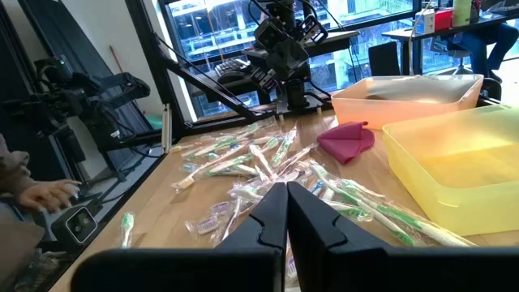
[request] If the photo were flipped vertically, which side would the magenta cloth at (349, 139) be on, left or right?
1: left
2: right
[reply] 2
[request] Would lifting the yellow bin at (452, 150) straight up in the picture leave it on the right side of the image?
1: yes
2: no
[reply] 1
